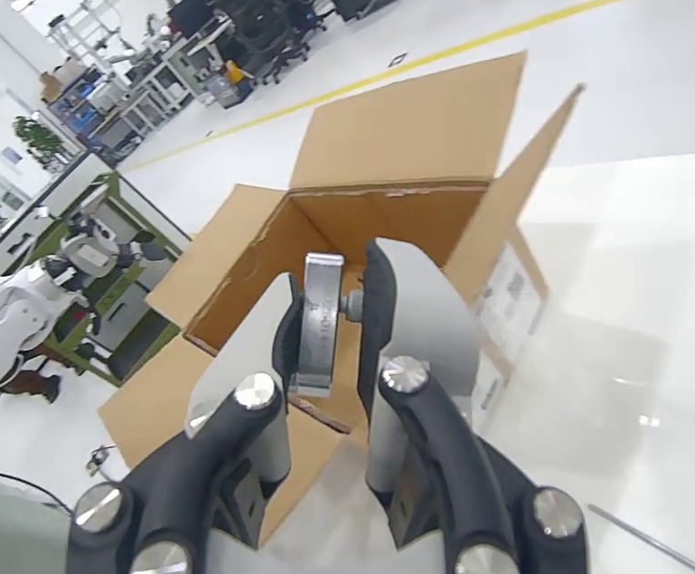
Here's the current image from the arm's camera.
The camera sees the metal disc at (317, 347) at a depth of 12.1 centimeters.
Judging by eye, the surface at (70, 386) is 234.4 centimeters from the camera.
Of the surface at (115, 213) and the surface at (62, 29), the one nearer the lens is the surface at (115, 213).
Of the surface at (471, 133) and the surface at (310, 354), the one with the larger depth is the surface at (471, 133).
The distance of the surface at (617, 496) from the surface at (471, 133) is about 31.4 centimeters.
Between the surface at (617, 496) and the surface at (436, 125), the one lying at greater depth is the surface at (436, 125).
